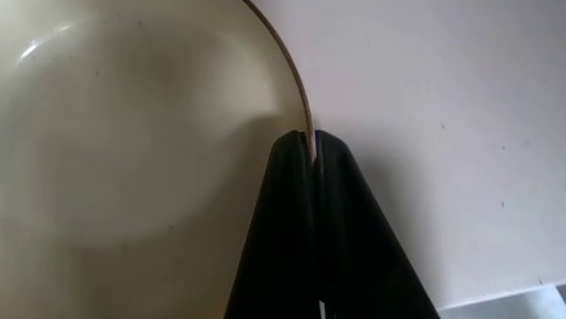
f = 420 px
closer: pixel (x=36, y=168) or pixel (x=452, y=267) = pixel (x=452, y=267)
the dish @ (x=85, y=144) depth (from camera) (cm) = 16.4
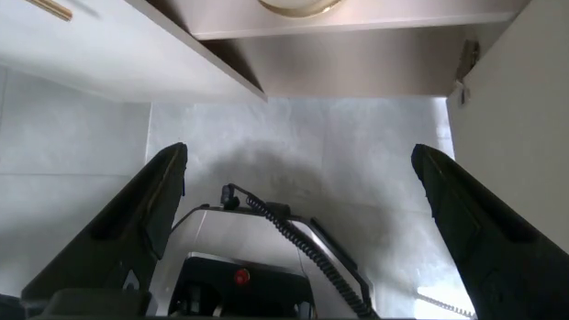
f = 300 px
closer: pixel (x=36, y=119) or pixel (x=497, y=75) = pixel (x=497, y=75)
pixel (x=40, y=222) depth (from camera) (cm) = 66.6
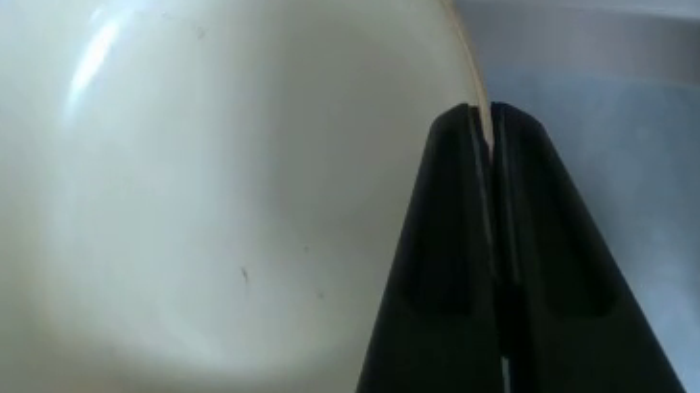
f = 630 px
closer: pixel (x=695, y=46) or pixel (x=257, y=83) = pixel (x=257, y=83)
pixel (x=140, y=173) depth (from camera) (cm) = 19.4
